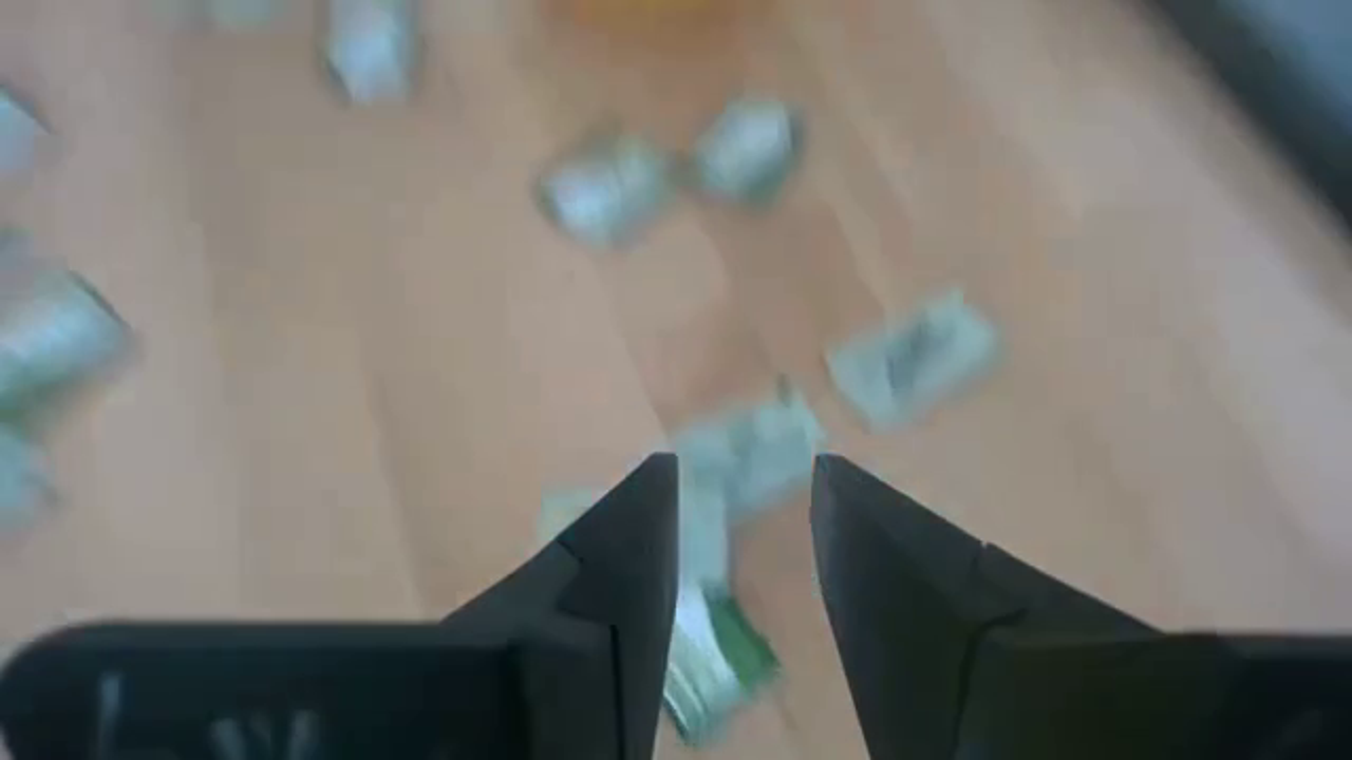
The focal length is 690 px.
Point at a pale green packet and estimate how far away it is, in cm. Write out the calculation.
Location: (913, 362)
Edges: (898, 324), (937, 402)
Span in the image = sqrt((937 - 898)^2 + (402 - 324)^2) = 87 px
True span ≈ 3.2 cm
Depth = focal length * true span / span in the image = 690 * 3.2 / 87 = 25.4 cm
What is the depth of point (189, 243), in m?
0.263
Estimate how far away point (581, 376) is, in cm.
24.6
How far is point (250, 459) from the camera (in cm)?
23.1
